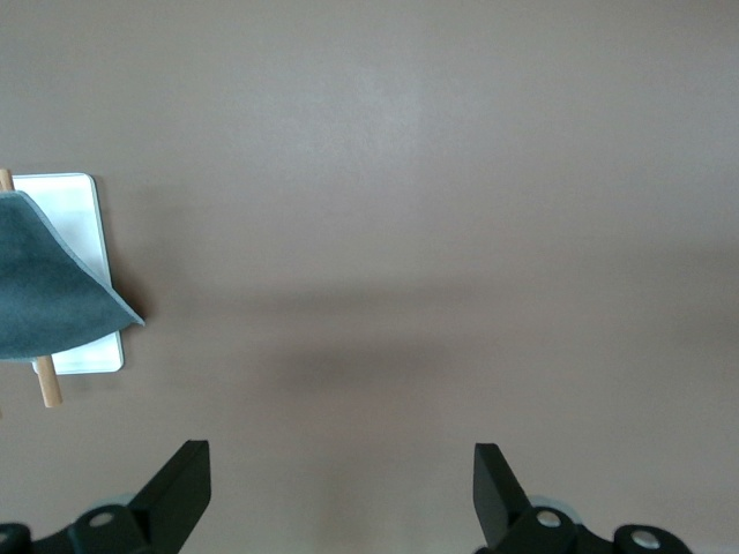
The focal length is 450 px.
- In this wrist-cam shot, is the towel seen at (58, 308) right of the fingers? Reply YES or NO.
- NO
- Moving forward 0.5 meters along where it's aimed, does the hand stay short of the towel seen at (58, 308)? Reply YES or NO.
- NO
